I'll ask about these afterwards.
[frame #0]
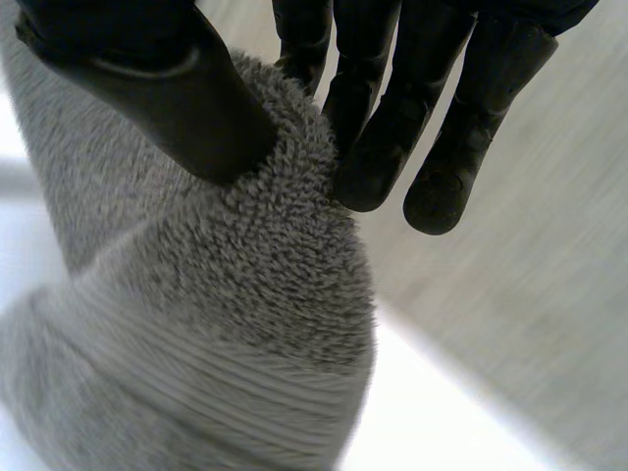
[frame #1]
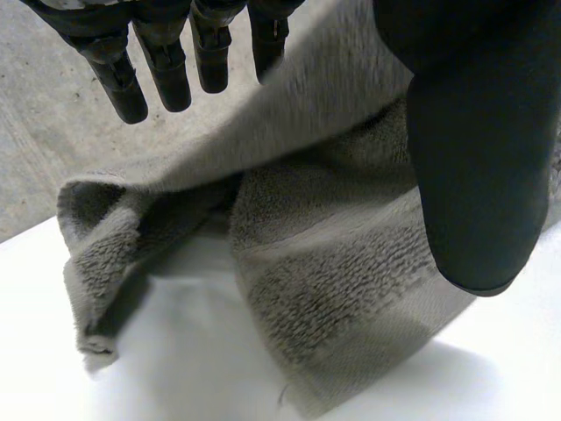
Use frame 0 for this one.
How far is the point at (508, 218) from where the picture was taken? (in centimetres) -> 60.4
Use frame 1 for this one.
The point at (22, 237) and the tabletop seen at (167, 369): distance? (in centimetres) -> 36.9
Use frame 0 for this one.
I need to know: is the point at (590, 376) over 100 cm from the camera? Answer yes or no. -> no
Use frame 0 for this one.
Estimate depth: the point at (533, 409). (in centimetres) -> 60.7
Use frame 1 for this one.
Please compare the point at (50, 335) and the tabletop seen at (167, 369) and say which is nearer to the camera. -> tabletop seen at (167, 369)
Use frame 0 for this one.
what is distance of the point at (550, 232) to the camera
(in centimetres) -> 57.6
